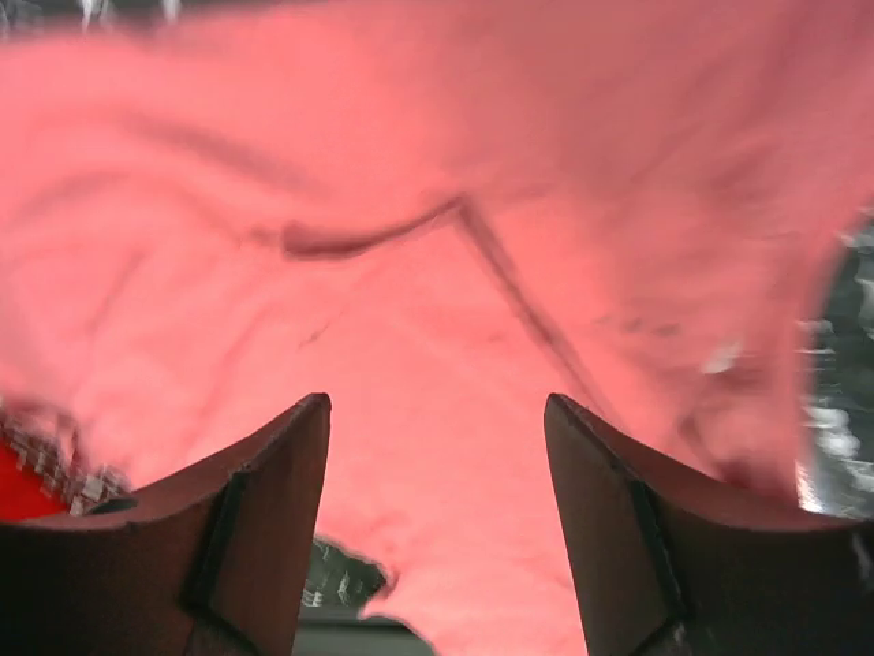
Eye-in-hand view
<question>Looking at the image, is the pink cloth at <665, 157> situated on the gripper's left or right?</question>
<answer>right</answer>
<question>Robot, how far forward along the tool axis is the pink cloth at <665, 157> from your fingertips, in millimeters?</question>
<answer>99 mm</answer>
